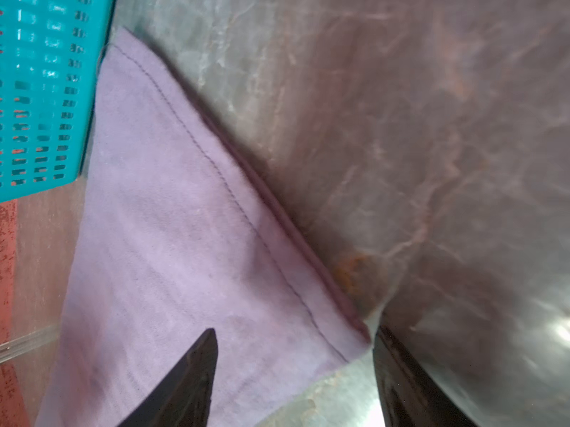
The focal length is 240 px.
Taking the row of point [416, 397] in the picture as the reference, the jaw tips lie above it.
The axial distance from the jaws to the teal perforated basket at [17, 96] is 0.12 meters.
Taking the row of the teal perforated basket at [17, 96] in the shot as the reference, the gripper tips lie below it.
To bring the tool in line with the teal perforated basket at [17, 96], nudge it left.
